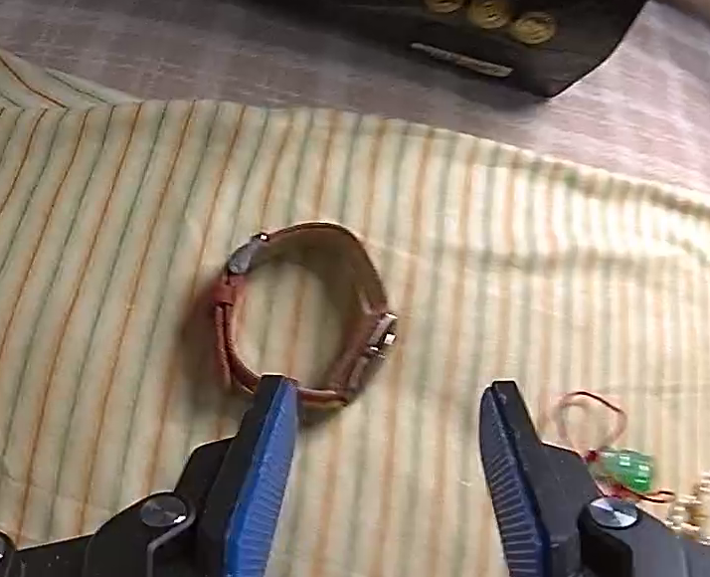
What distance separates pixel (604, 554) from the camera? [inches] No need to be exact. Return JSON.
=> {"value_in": 3}
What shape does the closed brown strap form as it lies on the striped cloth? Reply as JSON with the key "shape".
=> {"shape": "ring"}
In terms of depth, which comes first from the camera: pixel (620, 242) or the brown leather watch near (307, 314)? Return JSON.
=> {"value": "brown leather watch near (307, 314)"}
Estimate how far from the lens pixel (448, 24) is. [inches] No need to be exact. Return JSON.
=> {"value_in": 9}
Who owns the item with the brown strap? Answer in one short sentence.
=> The photo can't tell us who owns it.
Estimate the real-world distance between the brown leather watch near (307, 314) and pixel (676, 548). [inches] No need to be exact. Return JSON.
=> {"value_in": 6}
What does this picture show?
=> A gripper with blue-lined jaws is held over a striped cloth on which lie a watch with a brown strap, a green item with a red cord and some pale beads, with a dark object with gold-coloured round details behind.
